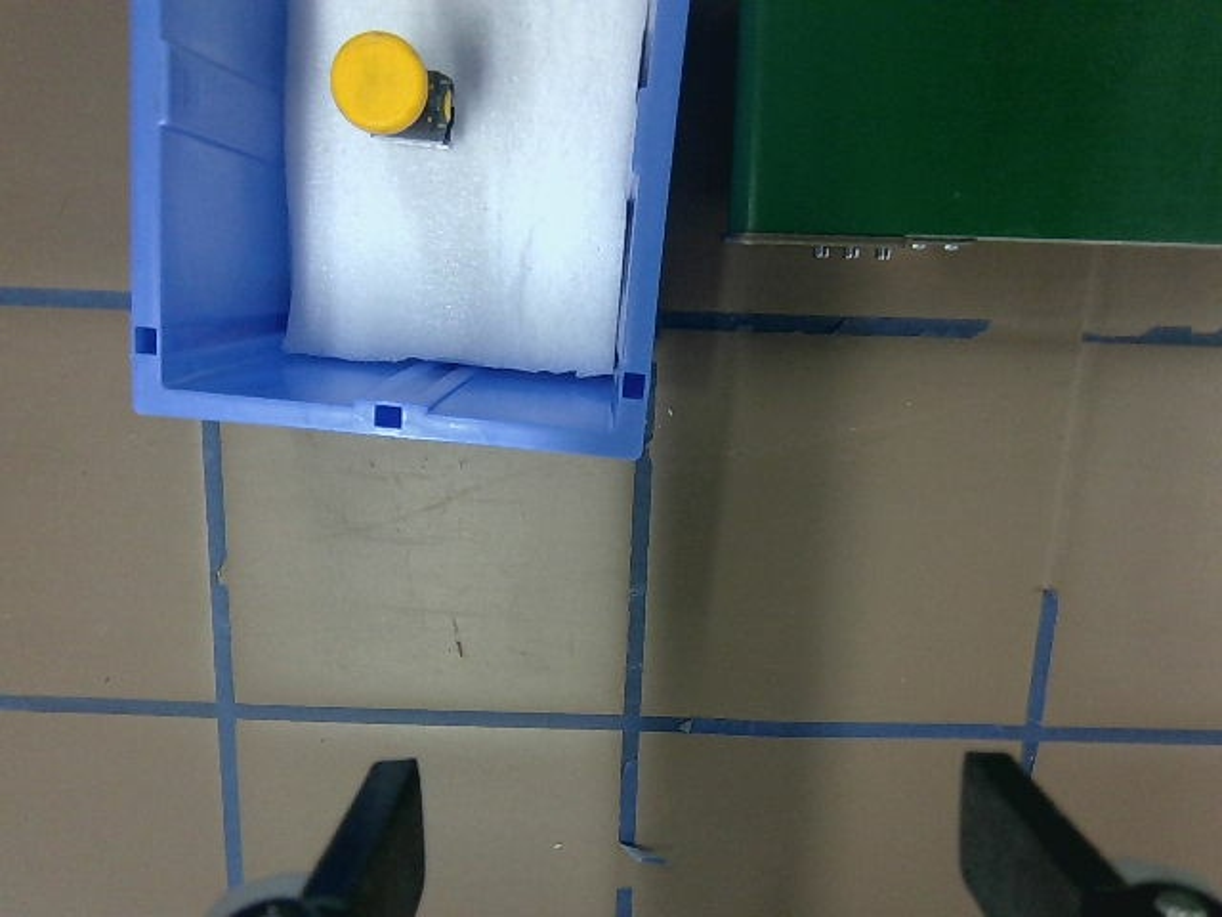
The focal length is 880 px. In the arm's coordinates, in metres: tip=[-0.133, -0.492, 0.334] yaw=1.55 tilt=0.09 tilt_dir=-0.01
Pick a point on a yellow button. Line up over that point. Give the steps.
Yellow button: pixel (382, 85)
Where the gripper would land: (637, 446)
Error right in the picture ~ -0.104 m
Error up in the picture ~ 0.168 m
Picture right, in the arm's axes = (cos(yaw), sin(yaw)) = (cos(1.55), sin(1.55)) = (0.021, 1.000)
Picture up, in the arm's axes = (-sin(yaw), cos(yaw)) = (-1.000, 0.021)
Move = error right * picture right + error up * picture up = -0.104 * (0.021, 1.000) + 0.168 * (-1.000, 0.021) = (-0.170, -0.100) m
Target = tip + move = (-0.133, -0.492) + (-0.170, -0.100) = (-0.303, -0.592) m
Length of the move = sqrt((-0.170)**2 + (-0.100)**2) = 0.197 m
Already lined up (within 0.02 m)? 0.197 >= 0.02, so no
